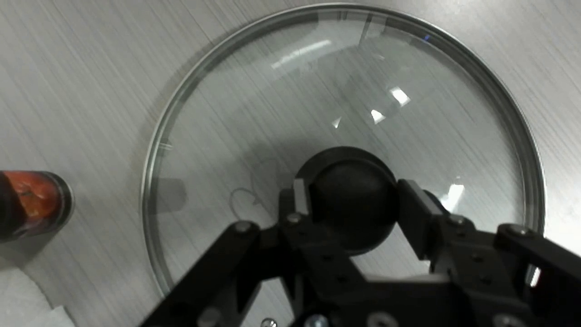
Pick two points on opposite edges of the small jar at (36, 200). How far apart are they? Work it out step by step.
Real size ≈ 3.8 cm
Opposite edges: (36, 170), (36, 235)
Size in the image = 235 - 170 = 65 px
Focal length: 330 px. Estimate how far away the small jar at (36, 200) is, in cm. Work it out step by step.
Depth = focal length * real size / size in the image = 330 * 3.8 / 65 = 19.3 cm
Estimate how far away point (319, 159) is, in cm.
17.2
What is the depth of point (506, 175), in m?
0.214
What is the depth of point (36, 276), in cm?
21.6
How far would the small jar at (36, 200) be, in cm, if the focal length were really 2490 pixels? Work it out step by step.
Depth = focal length * real size / size in the image = 2490 * 3.8 / 65 = 145.6 cm
